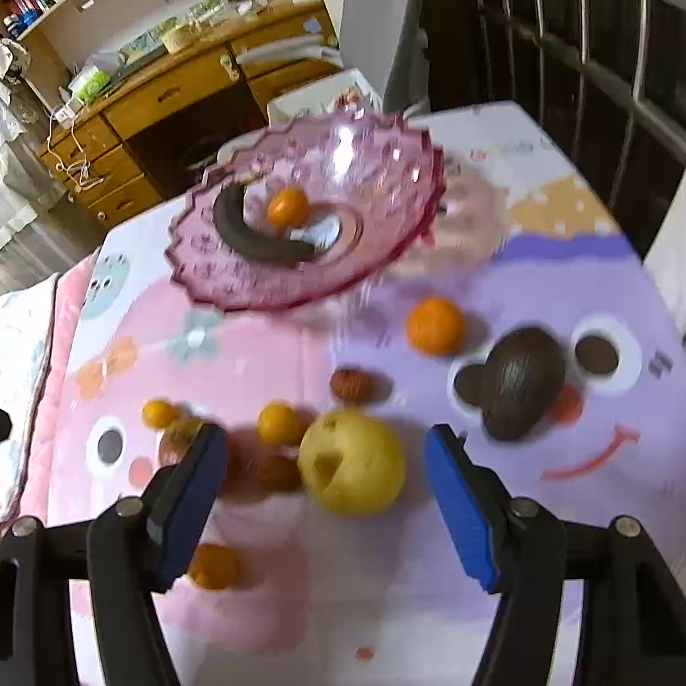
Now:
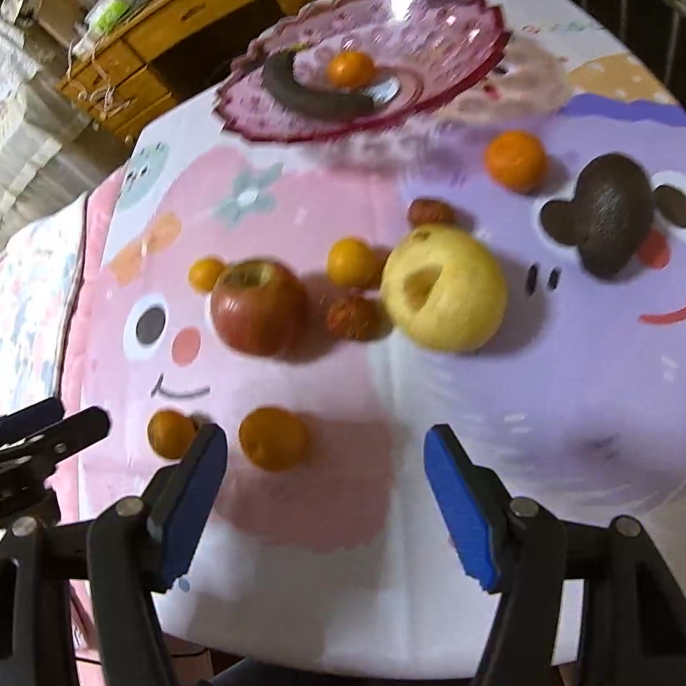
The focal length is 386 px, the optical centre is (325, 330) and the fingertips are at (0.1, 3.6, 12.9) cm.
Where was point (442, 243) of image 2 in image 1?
[346, 433]
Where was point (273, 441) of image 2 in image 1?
[210, 573]
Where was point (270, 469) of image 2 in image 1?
[211, 589]
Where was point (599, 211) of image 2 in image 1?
[503, 389]
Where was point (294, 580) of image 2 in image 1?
[233, 675]
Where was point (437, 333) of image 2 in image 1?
[341, 503]
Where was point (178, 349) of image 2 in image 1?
[134, 473]
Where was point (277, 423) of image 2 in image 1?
[213, 559]
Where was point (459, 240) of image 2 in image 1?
[362, 429]
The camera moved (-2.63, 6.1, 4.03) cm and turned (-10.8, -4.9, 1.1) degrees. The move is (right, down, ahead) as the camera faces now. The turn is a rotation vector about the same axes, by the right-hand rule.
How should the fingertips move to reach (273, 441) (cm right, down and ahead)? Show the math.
Same point in image 1: (210, 573)
Lens distortion: too large to triangulate
Depth by eye ≈ 21.5 cm
Right of the camera ≈ -3.0 cm
Down from the camera ≈ 6.4 cm
Offset = (right, down, depth) - fingertips = (-3.0, 6.4, 21.5) - (0.1, 3.6, 12.9) = (-3.1, 2.8, 8.6) cm
Between the fingers? no
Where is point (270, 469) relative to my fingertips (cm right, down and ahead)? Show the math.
Same point in image 1: (211, 589)
Lens distortion: too large to triangulate
Depth by eye ≈ 22.1 cm
Right of the camera ≈ -3.3 cm
Down from the camera ≈ 8.4 cm
Offset = (right, down, depth) - fingertips = (-3.3, 8.4, 22.1) - (0.1, 3.6, 12.9) = (-3.4, 4.8, 9.2) cm
Between the fingers? no
